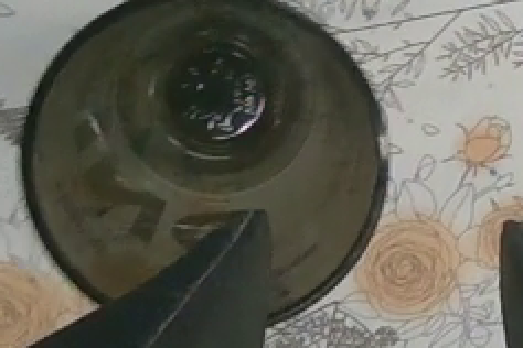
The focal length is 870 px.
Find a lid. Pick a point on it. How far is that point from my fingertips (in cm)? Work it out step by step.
Where the fingertips would meet: at (380, 240), depth ~ 14.9 cm
Lid: at (197, 106), depth ~ 29.4 cm
Ahead = object depth - fingertip depth = 29.4 - 14.9 = 14.5 cm
Right of the fingertips ~ -6.3 cm
Down from the fingertips ~ -2.8 cm
Total distance = sqrt(ahead**2 + right**2 + down**2) = sqrt(14.5**2 + (-6.3)**2 + (-2.8)**2) = 16.1 cm
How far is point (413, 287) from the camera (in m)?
0.330
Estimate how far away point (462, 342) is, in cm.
33.9
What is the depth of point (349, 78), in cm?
21.1
